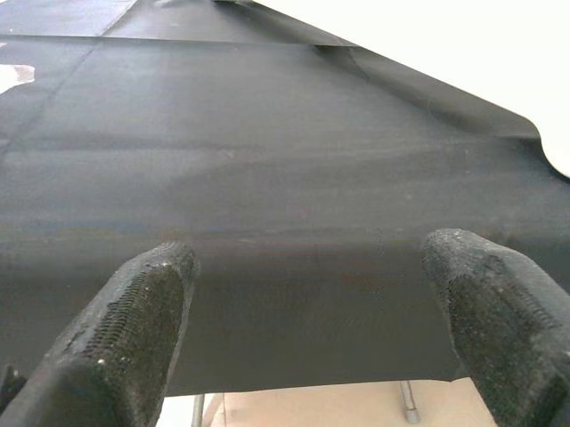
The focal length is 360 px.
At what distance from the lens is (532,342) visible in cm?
6.1

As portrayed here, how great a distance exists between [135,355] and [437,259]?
0.234 feet

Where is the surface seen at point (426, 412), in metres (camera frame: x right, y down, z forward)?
(0.383, 0.555, 0.993)

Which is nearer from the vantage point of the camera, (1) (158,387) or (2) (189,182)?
(1) (158,387)

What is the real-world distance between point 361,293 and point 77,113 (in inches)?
10.05

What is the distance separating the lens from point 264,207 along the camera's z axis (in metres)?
0.224

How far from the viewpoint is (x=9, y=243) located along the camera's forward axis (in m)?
0.191

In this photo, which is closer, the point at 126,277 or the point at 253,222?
the point at 126,277

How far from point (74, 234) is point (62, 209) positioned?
0.024 metres

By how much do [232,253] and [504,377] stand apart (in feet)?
0.512

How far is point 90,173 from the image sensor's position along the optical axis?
0.233m

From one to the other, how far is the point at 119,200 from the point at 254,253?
3.47 inches

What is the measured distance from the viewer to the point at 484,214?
8.91 inches

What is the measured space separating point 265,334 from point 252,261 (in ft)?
0.169

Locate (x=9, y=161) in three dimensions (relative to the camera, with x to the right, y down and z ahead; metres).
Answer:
(-0.182, -0.033, 0.234)

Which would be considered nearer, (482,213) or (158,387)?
(158,387)

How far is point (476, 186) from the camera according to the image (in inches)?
9.65

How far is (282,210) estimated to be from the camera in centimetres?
22.3

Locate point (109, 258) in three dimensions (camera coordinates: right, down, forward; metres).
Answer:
(-0.096, 0.025, 0.193)

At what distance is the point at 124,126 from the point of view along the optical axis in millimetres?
275

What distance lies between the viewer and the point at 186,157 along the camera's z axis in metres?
0.252
